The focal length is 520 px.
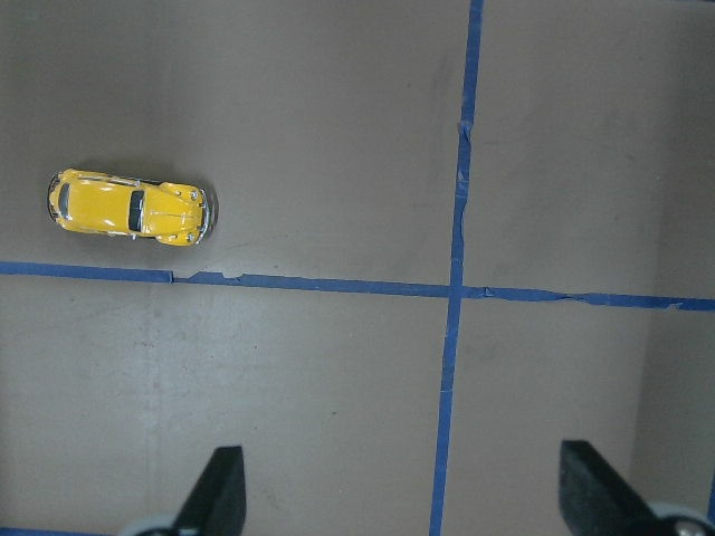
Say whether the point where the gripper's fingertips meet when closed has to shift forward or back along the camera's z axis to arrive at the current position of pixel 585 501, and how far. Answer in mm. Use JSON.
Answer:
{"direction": "back", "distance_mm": 32}

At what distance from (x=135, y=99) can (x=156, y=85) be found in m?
0.021

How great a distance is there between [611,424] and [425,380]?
0.537ft

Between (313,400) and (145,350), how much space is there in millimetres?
147

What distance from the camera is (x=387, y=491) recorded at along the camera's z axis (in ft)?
1.469

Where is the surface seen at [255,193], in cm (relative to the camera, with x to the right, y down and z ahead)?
(-8.8, -5.7, 41.7)

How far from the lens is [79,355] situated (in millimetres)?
436

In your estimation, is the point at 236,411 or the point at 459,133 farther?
the point at 236,411

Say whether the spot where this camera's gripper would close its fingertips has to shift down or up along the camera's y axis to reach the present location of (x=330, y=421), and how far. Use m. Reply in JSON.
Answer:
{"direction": "down", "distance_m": 0.074}

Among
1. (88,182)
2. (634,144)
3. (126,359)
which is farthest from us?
(126,359)

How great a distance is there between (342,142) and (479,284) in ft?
0.525

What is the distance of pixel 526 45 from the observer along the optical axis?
1.309 feet

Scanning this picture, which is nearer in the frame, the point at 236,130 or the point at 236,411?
the point at 236,130

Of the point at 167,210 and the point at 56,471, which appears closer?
the point at 167,210

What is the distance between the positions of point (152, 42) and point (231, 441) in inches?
13.08

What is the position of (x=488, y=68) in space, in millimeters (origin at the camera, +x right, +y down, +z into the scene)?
(97, -152, 401)

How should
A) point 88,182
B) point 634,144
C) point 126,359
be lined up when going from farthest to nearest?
point 126,359, point 634,144, point 88,182

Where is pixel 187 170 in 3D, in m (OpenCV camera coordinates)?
(-0.143, -0.076, 0.416)

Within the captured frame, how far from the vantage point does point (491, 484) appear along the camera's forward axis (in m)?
0.446

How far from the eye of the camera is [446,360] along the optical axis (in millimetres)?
432

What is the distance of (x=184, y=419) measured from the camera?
0.441 m

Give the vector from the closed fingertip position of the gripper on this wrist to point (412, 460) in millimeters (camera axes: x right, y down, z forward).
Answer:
(31, 109, 284)

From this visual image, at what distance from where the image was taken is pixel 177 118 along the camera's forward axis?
1.347 feet

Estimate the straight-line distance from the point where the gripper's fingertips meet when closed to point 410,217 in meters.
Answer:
0.277

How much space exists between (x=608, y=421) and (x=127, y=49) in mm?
496

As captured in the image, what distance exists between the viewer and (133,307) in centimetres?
43.0

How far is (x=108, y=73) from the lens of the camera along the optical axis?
0.406 meters
